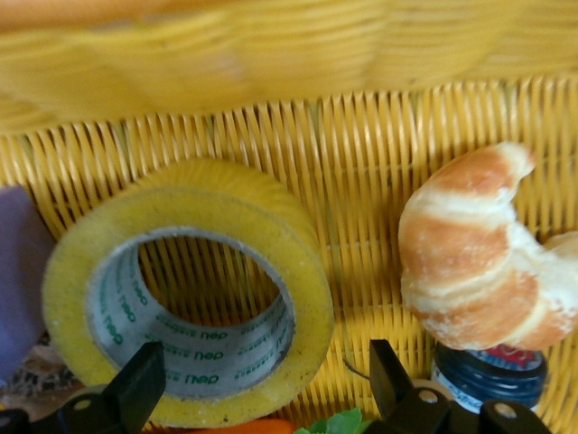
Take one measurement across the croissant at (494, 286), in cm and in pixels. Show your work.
True size: about 8.8 cm
Edges: (440, 169), (524, 350)
Apparent size = sqrt((524 - 440)^2 + (350 - 169)^2) = 200 px
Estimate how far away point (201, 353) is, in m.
0.175
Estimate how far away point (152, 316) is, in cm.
17.7
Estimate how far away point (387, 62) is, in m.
0.125
